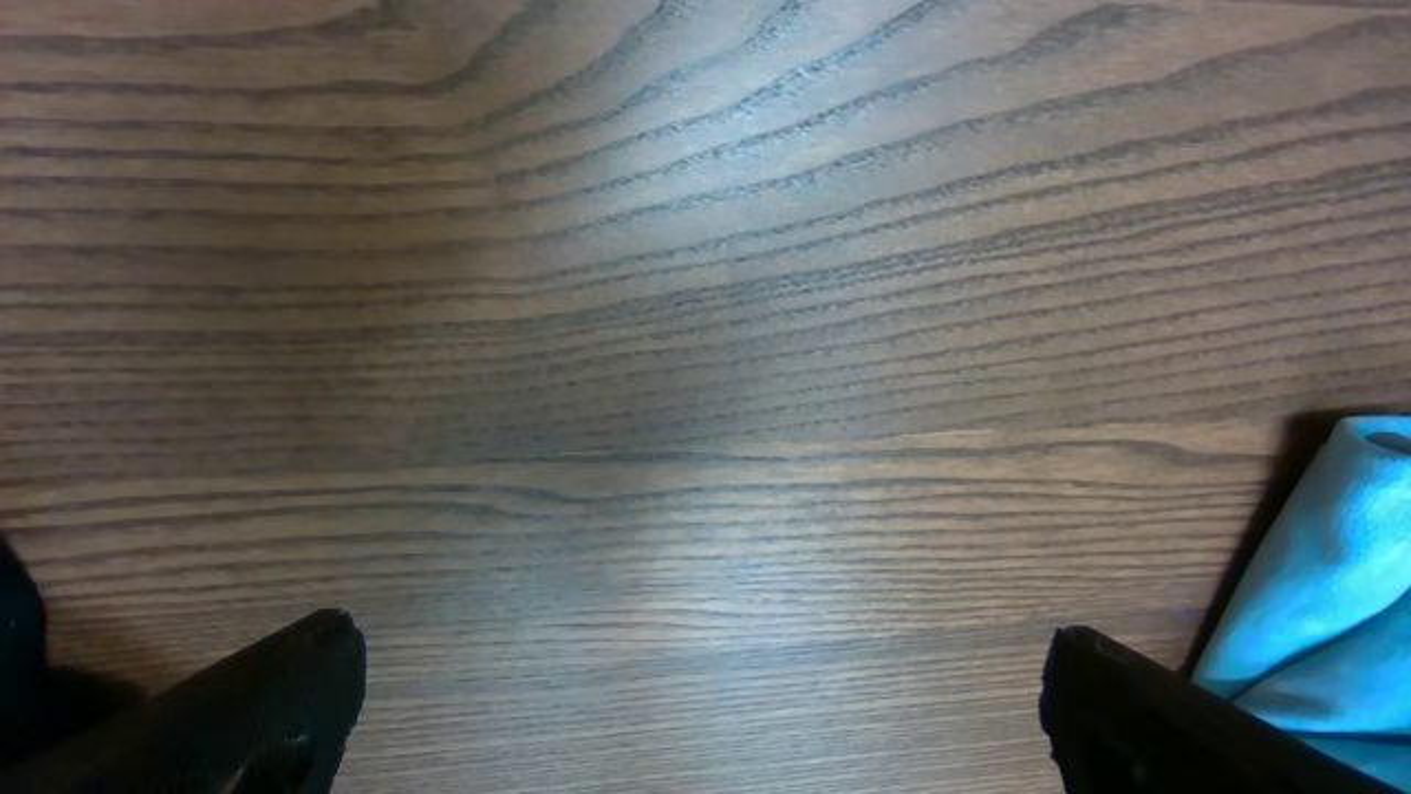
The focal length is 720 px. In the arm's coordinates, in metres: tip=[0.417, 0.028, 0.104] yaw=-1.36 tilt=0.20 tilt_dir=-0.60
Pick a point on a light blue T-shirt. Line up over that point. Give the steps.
Light blue T-shirt: at (1323, 585)
Going straight down, the gripper lands at: (646, 396)
Error right in the image ≈ 0.224 m
Error up in the image ≈ -0.069 m
Image right, in the arm's axes = (cos(yaw), sin(yaw)) = (cos(-1.36), sin(-1.36)) = (0.209, -0.978)
Image up, in the arm's axes = (-sin(yaw), cos(yaw)) = (0.978, 0.209)
Move = error right * image right + error up * image up = 0.224 * (0.209, -0.978) + (-0.069) * (0.978, 0.209) = (-0.021, -0.233) m
Goal = tip + move = (0.417, 0.028) + (-0.021, -0.233) = (0.396, -0.205) m
Length of the move = sqrt((-0.021)^2 + (-0.233)^2) = 0.234 m
Lined up before moving (within 0.02 m)? 0.234 >= 0.02, so no
